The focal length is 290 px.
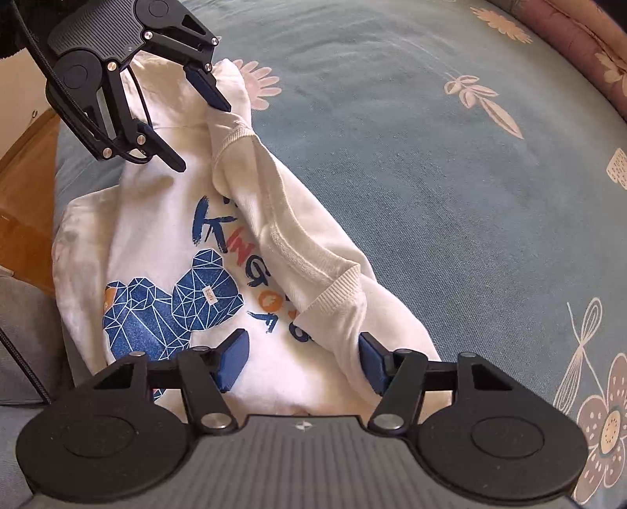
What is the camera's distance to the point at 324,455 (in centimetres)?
4.7

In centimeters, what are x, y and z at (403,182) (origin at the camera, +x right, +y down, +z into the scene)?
(8.4, -7.2, 22.7)

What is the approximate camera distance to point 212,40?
0.577 feet

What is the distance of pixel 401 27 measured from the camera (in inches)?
12.61

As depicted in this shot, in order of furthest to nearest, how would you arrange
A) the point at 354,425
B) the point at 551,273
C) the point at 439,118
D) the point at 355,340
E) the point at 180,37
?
the point at 439,118 → the point at 551,273 → the point at 180,37 → the point at 355,340 → the point at 354,425

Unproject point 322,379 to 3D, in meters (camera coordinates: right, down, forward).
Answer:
(0.010, 0.057, 0.143)

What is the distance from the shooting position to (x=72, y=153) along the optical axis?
300mm

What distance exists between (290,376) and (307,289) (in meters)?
0.05

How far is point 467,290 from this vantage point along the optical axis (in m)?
0.19

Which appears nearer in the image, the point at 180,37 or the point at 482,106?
the point at 180,37

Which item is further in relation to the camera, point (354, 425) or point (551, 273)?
point (551, 273)

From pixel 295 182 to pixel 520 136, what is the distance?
0.889ft

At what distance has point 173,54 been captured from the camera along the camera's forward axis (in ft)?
0.52

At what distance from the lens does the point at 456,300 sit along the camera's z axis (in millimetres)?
191

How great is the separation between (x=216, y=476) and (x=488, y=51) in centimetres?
55.9

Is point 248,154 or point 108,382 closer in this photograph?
point 108,382

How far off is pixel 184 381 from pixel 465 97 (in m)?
0.37

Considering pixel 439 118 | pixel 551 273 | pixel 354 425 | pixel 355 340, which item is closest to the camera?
pixel 354 425

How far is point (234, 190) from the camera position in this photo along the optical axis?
0.20 m

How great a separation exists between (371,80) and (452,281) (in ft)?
0.79

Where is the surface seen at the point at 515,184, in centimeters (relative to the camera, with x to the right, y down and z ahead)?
(20.2, -8.0, 21.5)

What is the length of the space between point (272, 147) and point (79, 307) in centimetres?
22.5

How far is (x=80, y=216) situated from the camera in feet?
0.76
